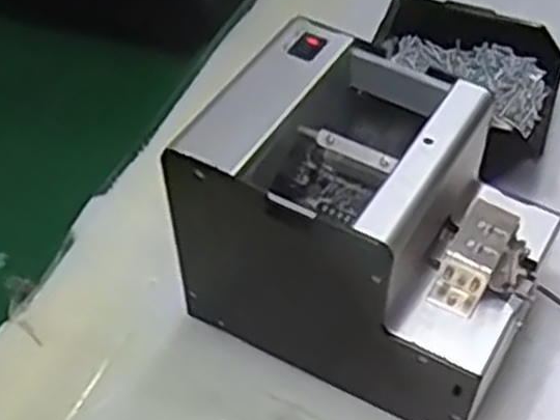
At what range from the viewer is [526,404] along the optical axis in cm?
46.3

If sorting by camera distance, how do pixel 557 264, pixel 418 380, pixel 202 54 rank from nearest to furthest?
pixel 418 380, pixel 557 264, pixel 202 54

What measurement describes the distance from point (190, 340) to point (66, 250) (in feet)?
0.373

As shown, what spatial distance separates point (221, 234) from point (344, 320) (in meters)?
0.077

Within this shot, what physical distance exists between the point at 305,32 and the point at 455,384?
0.205 metres

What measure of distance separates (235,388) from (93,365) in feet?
0.274

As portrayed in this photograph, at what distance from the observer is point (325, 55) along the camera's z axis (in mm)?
454

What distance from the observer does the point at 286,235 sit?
1.313 feet

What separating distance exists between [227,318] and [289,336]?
0.043 m

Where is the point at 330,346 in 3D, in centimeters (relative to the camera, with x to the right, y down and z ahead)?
(2.7, 7.5, 45.3)

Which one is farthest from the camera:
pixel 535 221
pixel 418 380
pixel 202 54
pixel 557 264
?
pixel 202 54

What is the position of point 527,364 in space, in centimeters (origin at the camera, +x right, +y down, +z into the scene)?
(14.8, 9.2, 48.2)

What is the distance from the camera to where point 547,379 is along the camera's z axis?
0.476 metres

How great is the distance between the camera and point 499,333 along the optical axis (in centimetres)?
41.7

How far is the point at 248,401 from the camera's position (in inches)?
18.58

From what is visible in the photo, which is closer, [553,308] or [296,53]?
[296,53]

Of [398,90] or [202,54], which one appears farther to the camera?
[202,54]

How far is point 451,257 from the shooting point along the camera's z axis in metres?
0.420

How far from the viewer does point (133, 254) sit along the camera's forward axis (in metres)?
0.540

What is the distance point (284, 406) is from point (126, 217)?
0.563 ft

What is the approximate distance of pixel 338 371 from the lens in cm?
46.6

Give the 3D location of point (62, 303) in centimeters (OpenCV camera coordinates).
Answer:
(-13.1, 5.7, 51.8)
